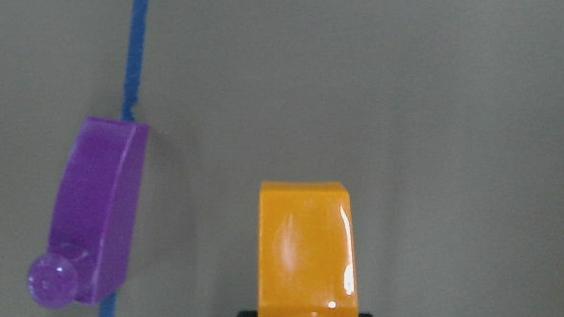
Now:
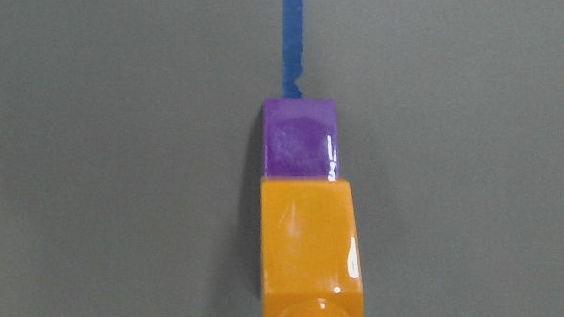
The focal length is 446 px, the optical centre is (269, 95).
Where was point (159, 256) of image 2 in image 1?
[17, 232]
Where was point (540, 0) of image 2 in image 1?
[339, 57]
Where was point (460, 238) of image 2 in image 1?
[245, 249]
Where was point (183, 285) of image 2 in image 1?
[32, 256]
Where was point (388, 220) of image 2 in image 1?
[189, 226]
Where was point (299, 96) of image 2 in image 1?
[130, 120]
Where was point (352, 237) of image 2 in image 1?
moved
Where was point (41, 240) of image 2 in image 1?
out of view
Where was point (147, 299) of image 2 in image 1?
[6, 262]
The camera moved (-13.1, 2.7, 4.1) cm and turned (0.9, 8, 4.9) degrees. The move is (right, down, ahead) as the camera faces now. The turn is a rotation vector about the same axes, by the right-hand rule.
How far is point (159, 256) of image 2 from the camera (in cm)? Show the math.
In image 1: (17, 232)
Lens distortion: small
With the camera's turn undone = (17, 232) rotated by (-0.9, -8, -4.9) degrees = (-60, 279)
Parallax in x = -60 - 159 = -219 px
Pixels from centre = -60 - 269 = -329 px
Depth = (focal length * move right - pixels from centre * move ahead) / parallax = (446 * (-13.1) - (-329) * 4.1) / (-219) = (-5842.6 - (-1348.9)) / (-219) = -4493.7 / (-219) = 20.5 cm
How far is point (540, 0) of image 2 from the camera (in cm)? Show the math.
In image 1: (339, 57)
Lens distortion: small
With the camera's turn undone = (339, 57) rotated by (-0.9, -8, -4.9) degrees = (273, 61)
Parallax in x = 273 - 540 = -267 px
Pixels from centre = 273 - 269 = 4 px
Depth = (focal length * move right - pixels from centre * move ahead) / parallax = (446 * (-13.1) - 4 * 4.1) / (-267) = (-5842.6 - 16.4) / (-267) = -5859 / (-267) = 21.9 cm
